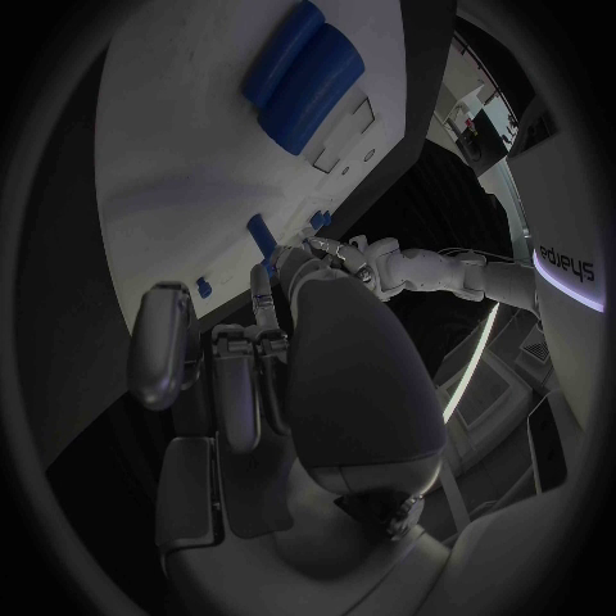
Which is nearest the camera out of the surface at (424,217) and the surface at (225,218)?
(1) the surface at (225,218)
(2) the surface at (424,217)
1
Which sits in front relative to the camera, the surface at (389,144) or the surface at (289,139)?
(1) the surface at (289,139)
(2) the surface at (389,144)
1
farther from camera: the surface at (421,331) than the surface at (188,243)?
(1) No
(2) Yes
2
how far between the surface at (421,331) and the surface at (289,139)
(1) 458 cm
(2) 128 cm
(3) 243 cm
2
Estimate the distance from the camera to the surface at (181,241).
(1) 6 cm
(2) 2 cm
(3) 3 cm
(4) 10 cm
4
dist the surface at (188,243) to the surface at (424,217)?
(1) 91 cm
(2) 190 cm
(3) 132 cm
(4) 273 cm
3
